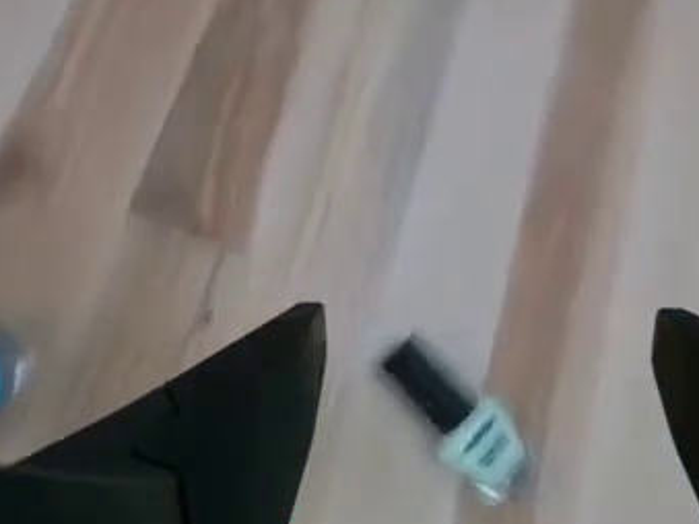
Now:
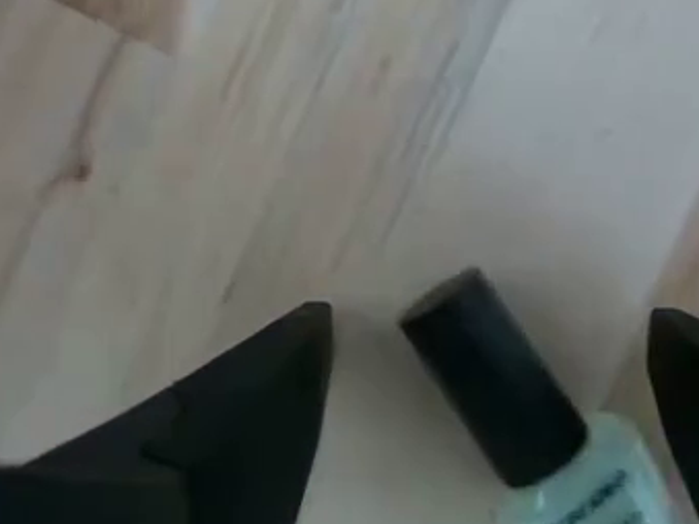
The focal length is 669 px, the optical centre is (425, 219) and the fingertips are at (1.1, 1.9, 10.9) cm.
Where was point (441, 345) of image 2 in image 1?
[403, 369]
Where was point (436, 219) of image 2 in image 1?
[388, 322]
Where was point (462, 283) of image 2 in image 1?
[408, 342]
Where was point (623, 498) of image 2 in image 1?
[497, 427]
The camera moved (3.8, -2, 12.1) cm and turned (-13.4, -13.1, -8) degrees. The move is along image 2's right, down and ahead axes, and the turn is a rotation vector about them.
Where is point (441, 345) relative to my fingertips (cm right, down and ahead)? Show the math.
Match in image 1: (403, 369)
Lens distortion: small
Without the rotation = (403, 369) rotated by (13.4, 13.1, 8) degrees = (547, 217)
Parallax in y = 217 - 345 = -128 px
Pixels from centre = 217 - 219 = -2 px
Depth = (focal length · move down - pixels from centre · move ahead) / parallax = (669 · (-2) - (-2) · 12.1) / (-128) = (-1338 - (-24.2)) / (-128) = -1313.8 / (-128) = 10.3 cm
Right of the camera = (x - centre x) · depth / focal length = (441 - 425) · 10.3 / 669 = 0.2 cm
Down from the camera = (y - centre y) · depth / focal length = (345 - 219) · 10.3 / 669 = 1.9 cm
Offset = (right, down, depth) - fingertips = (0.2, 1.9, 10.3) - (1.1, 1.9, 10.9) = (-0.9, 0.0, -0.6) cm
Between the fingers? yes
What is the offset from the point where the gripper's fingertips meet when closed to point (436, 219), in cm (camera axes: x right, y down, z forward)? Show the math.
Match in image 1: (388, 322)
Lens distortion: small
Without the rotation = (388, 322) rotated by (13.4, 13.1, 8) degrees = (539, 169)
Parallax in x = 539 - 436 = 103 px
Pixels from centre = 539 - 425 = 114 px
Depth = (focal length · move right - pixels from centre · move ahead) / parallax = (669 · 3.8 - 114 · 12.1) / 103 = (2542.2 - 1379.4) / 103 = 1162.8 / 103 = 11.3 cm
Right of the camera = (x - centre x) · depth / focal length = (436 - 425) · 11.3 / 669 = 0.2 cm
Down from the camera = (y - centre y) · depth / focal length = (219 - 219) · 11.3 / 669 = 0.0 cm
Offset = (right, down, depth) - fingertips = (0.2, 0.0, 11.3) - (1.1, 1.9, 10.9) = (-0.9, -1.9, 0.4) cm
Between the fingers? maybe
